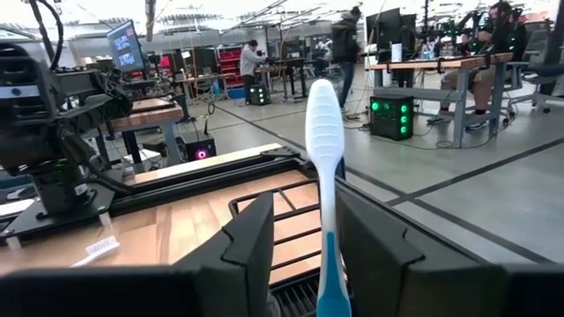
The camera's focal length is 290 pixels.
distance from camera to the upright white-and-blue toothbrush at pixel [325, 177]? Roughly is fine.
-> 0.1 metres
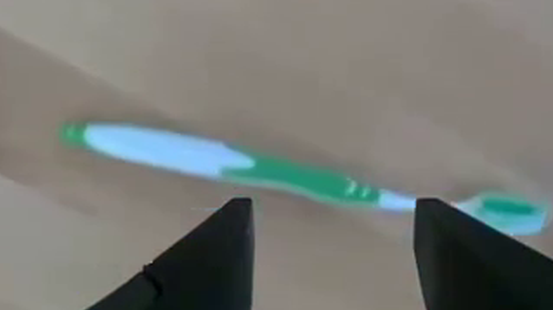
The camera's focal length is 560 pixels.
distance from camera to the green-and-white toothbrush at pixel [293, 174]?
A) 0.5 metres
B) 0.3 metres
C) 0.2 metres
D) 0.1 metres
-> C
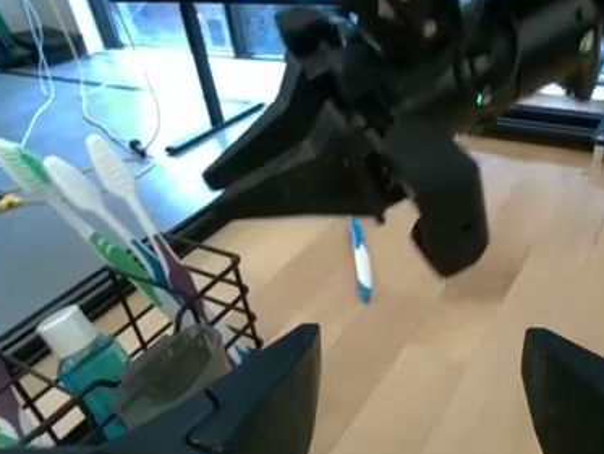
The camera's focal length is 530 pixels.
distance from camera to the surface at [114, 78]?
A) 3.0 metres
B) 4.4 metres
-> B
